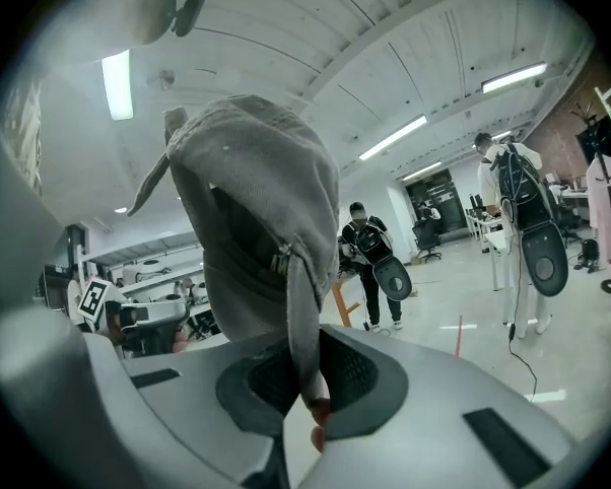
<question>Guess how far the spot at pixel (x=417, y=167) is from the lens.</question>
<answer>368.6 centimeters</answer>
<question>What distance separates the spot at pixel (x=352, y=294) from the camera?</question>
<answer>330.8 centimeters</answer>
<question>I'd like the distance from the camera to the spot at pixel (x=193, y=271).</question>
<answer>153.6 centimeters</answer>
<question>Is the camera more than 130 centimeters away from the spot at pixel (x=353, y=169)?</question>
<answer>Yes</answer>
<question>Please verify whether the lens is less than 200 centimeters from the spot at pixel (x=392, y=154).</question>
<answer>No</answer>
